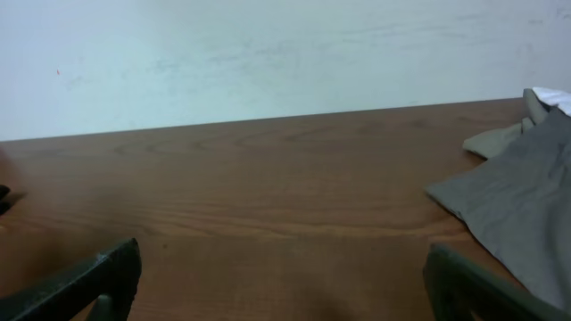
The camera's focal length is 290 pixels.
From the camera, how far is point (391,41)? -> 51.6 cm
Work out how far point (63,206) is from the camera's viewpoint. -> 47.1 cm
Say the depth of point (206,212). -> 39.3 cm
Let me know the depth of point (281,278). -> 28.4 cm
